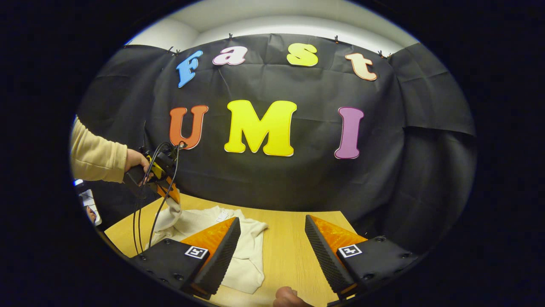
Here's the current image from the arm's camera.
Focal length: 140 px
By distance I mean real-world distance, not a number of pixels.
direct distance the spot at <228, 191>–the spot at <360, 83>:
43 inches.
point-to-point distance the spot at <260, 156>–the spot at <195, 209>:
20 inches.
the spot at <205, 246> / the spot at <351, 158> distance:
30 inches.
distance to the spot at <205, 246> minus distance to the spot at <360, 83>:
-20 inches.
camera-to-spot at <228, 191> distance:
29 inches.
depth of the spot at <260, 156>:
27 inches.
